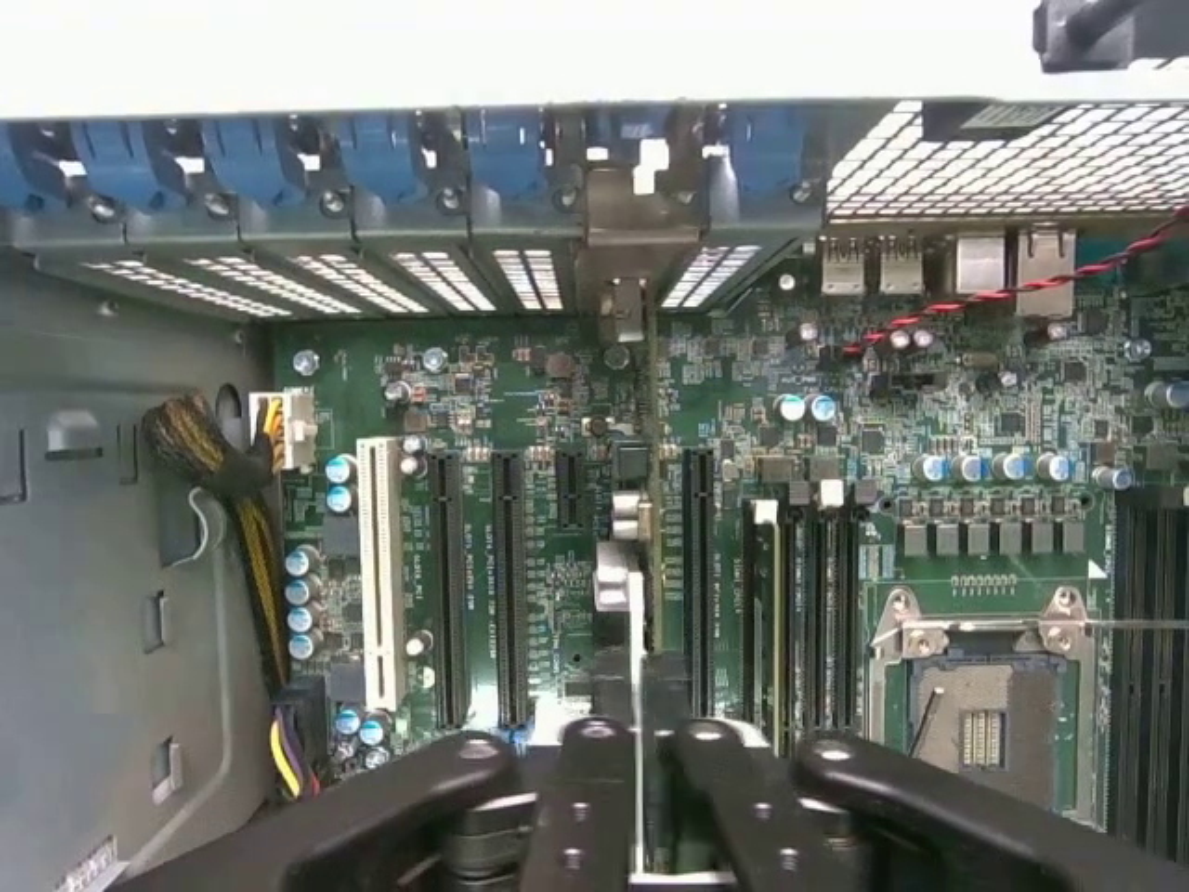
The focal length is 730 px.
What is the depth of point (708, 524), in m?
0.24
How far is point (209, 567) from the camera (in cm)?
20.7
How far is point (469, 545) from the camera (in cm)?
23.8
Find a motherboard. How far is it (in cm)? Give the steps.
Location: (888, 539)
Edges: (285, 515), (1174, 543)
Span in pixels = sqrt((1174 - 285)^2 + (543 - 515)^2) = 889 px
Actual span ≈ 29.2 cm
Depth = focal length * actual span / span in pixels = 730 * 29.2 / 889 = 24.0 cm
